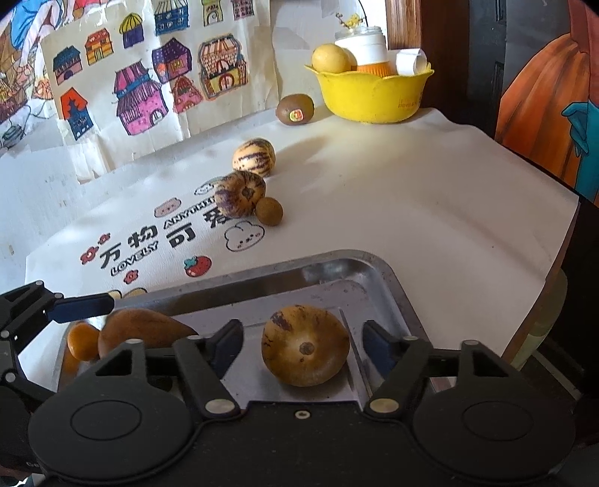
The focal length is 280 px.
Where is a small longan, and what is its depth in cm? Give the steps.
Pixel: (268, 211)
Edge pixels: (255, 207), (282, 216)
Size in the image = sqrt((282 - 255)^2 + (216 - 207)^2) = 28 px
Physical size: about 2.8 cm
Depth = focal length * physical size / size in the image = 280 * 2.8 / 28 = 28.0 cm
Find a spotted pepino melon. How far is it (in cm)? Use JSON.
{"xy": [305, 344], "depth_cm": 14.3}
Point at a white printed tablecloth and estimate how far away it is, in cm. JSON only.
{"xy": [393, 195], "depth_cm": 28.5}
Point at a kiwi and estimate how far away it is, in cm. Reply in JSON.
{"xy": [295, 109], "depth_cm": 41.5}
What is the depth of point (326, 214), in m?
0.276
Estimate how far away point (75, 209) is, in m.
0.345
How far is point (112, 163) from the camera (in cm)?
33.5
